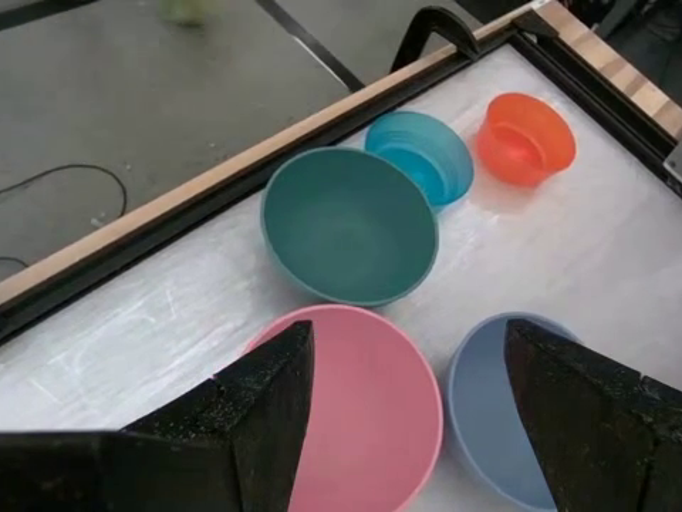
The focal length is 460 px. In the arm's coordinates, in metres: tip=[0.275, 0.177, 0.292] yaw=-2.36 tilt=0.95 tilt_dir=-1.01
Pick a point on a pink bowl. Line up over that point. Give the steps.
Pink bowl: pixel (364, 398)
Where the gripper would land: (270, 487)
Gap right in the picture ≈ 0.064 m
Gap up in the picture ≈ 0.063 m
Picture right, in the arm's axes = (cos(yaw), sin(yaw)) = (cos(-2.36), sin(-2.36)) = (-0.710, -0.704)
Picture up, in the arm's axes = (-sin(yaw), cos(yaw)) = (0.704, -0.710)
Move = gap right · picture right + gap up · picture up = 0.064 · (-0.710, -0.704) + 0.063 · (0.704, -0.710) = (-0.001, -0.090) m
Goal = tip + move = (0.275, 0.177) + (-0.001, -0.090) = (0.274, 0.087) m
Distance to move = √((-0.001)² + (-0.090)²) = 0.090 m
Lined up already (within 0.02 m)? 0.090 ≥ 0.02, so no
